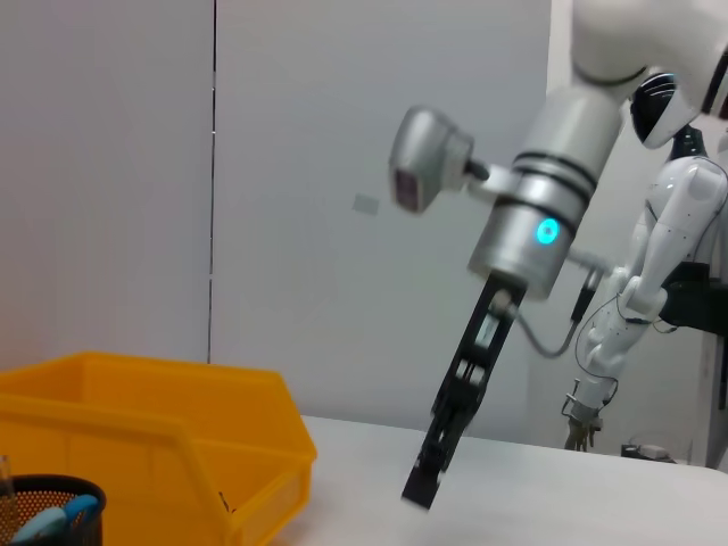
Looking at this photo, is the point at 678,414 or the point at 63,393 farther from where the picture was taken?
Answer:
The point at 678,414 is the more distant one.
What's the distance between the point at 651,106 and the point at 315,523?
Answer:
Approximately 180.1 centimetres.
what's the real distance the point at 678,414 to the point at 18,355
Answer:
About 221.7 centimetres apart.
